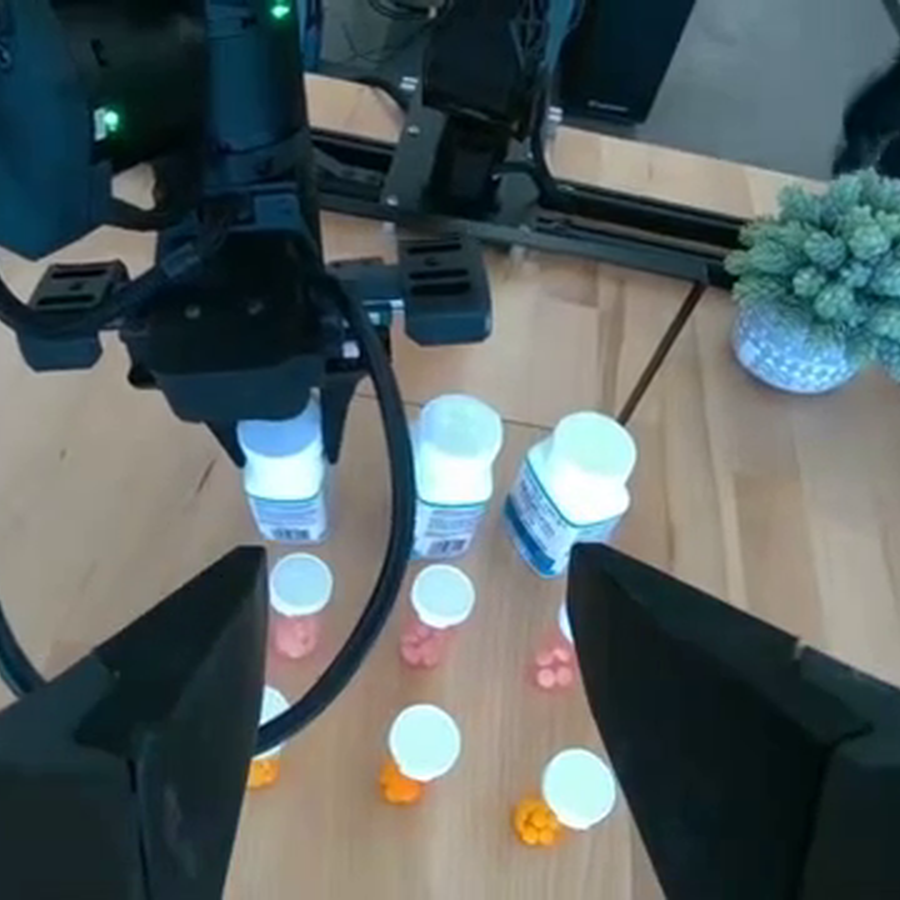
Question: When handing tools across in bottom-to-top image order, which of the white cap @ (x=423, y=736) or the bottle @ (x=568, y=501) passes over first?
Answer: the white cap

Question: Does a band rising from the image's bottom edge touch the bottle @ (x=568, y=501) before it touches the white cap @ (x=423, y=736)?
Answer: no

Question: If this photo were mirrored top-to-bottom, would the white cap @ (x=423, y=736) appear on the left or right of the bottle @ (x=568, y=501)?
Answer: left

Question: If this image were spun half a turn, would the gripper appear right of the bottle @ (x=568, y=501)?
Answer: yes

